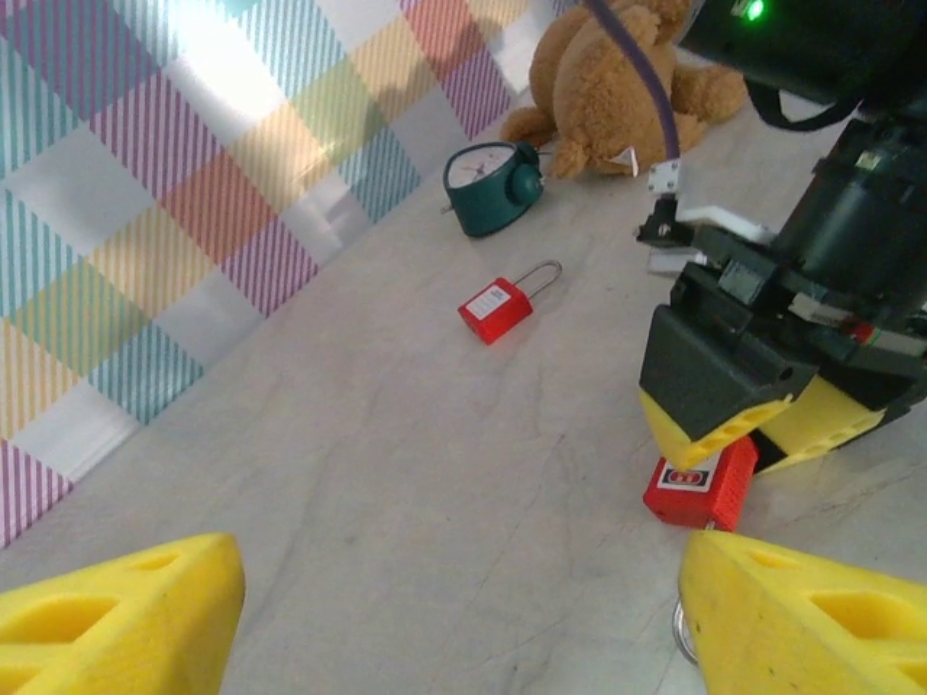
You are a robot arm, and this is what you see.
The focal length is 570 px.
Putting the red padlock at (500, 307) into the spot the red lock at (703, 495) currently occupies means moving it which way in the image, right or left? Right.
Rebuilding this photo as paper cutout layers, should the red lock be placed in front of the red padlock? Yes.
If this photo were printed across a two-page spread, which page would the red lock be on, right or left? Right.
